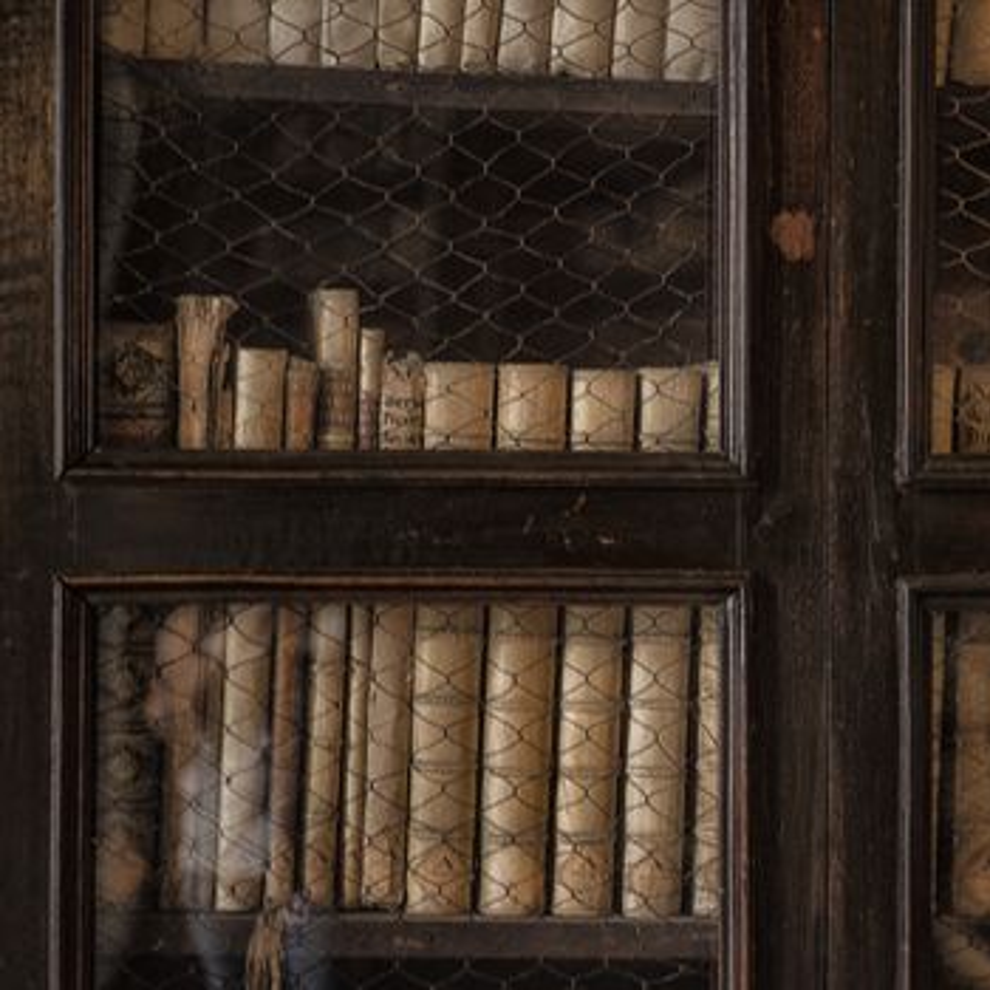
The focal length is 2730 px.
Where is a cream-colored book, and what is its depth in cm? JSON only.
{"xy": [445, 759], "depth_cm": 276.7}
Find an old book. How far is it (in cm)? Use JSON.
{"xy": [516, 759], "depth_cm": 277.6}
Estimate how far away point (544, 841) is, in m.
2.777
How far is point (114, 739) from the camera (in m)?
2.701
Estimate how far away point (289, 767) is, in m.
2.748
